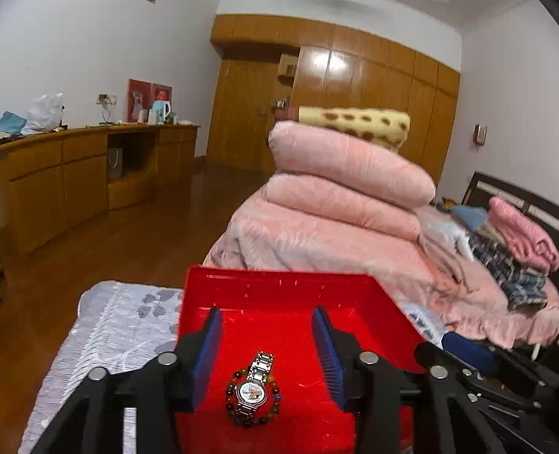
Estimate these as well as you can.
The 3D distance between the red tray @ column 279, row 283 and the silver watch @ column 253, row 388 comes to 13.6 cm.
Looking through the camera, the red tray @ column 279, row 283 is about 30.0 cm away.
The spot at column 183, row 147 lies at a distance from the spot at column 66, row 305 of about 198.4 cm.
